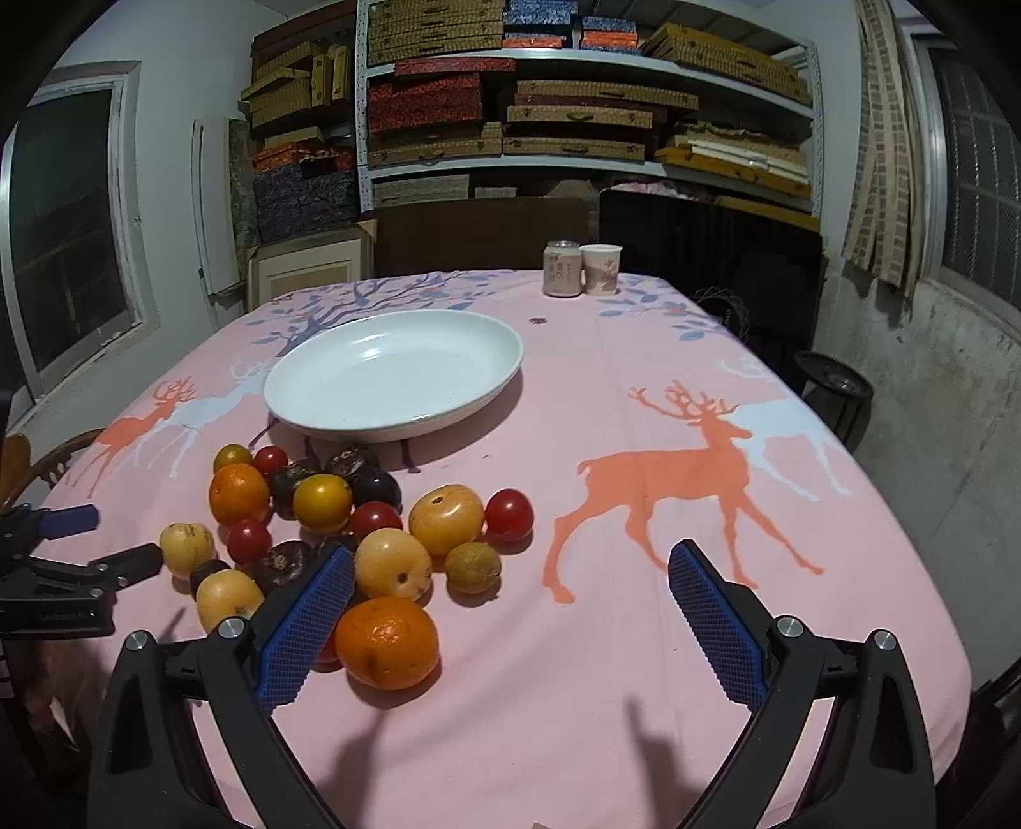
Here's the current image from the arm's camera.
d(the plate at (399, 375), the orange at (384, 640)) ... 29.6 cm
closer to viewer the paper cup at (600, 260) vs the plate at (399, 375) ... the plate
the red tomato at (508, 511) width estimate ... 2.7 cm
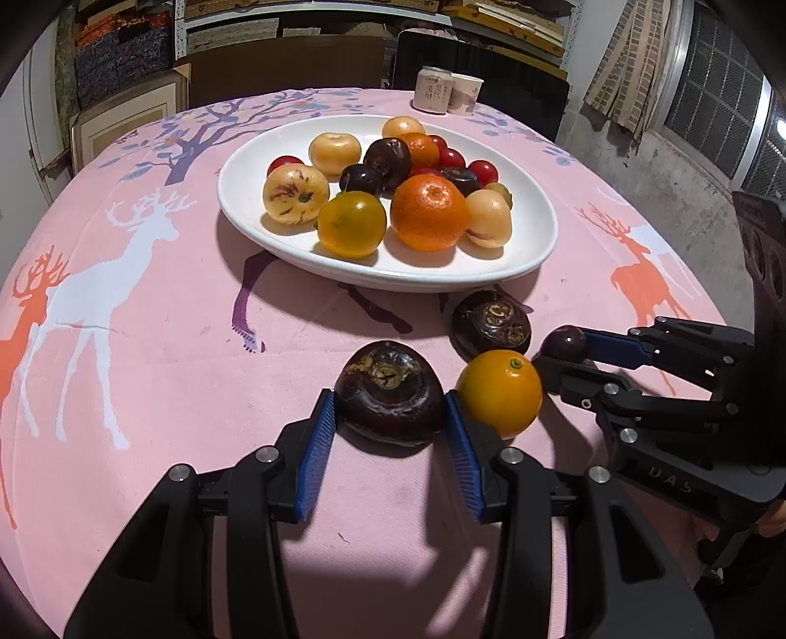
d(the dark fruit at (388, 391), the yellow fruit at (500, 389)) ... 4.3 cm
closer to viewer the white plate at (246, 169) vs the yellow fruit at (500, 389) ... the yellow fruit
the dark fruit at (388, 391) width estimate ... 4.5 cm
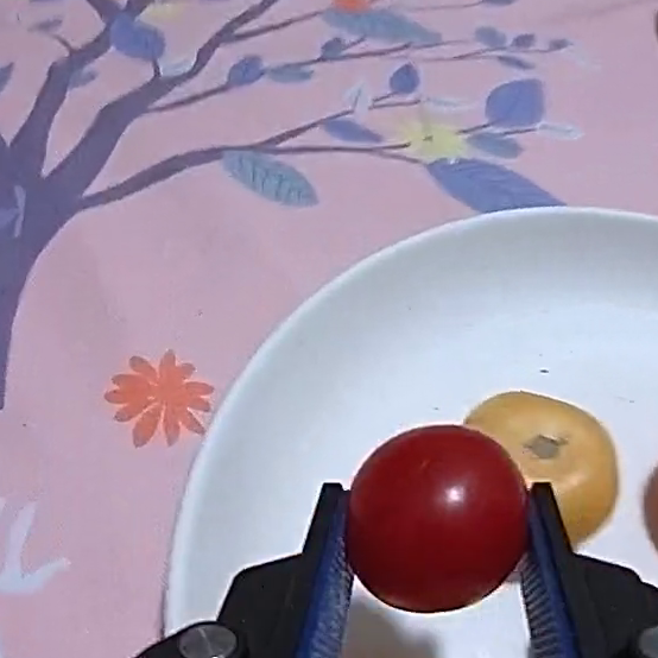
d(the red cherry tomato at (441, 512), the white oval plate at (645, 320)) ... 16.2 cm
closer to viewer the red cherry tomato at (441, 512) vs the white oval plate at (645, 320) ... the red cherry tomato
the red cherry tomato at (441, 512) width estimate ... 2.7 cm
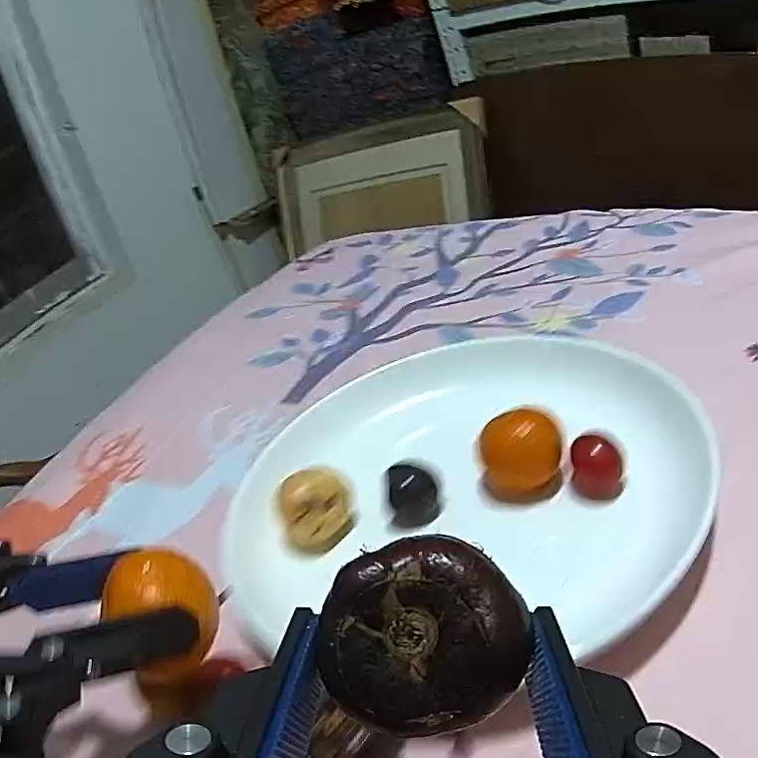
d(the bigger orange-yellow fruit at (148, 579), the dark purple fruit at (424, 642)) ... 12.2 cm
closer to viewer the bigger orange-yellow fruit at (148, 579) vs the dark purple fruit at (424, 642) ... the dark purple fruit
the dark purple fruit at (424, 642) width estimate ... 3.9 cm
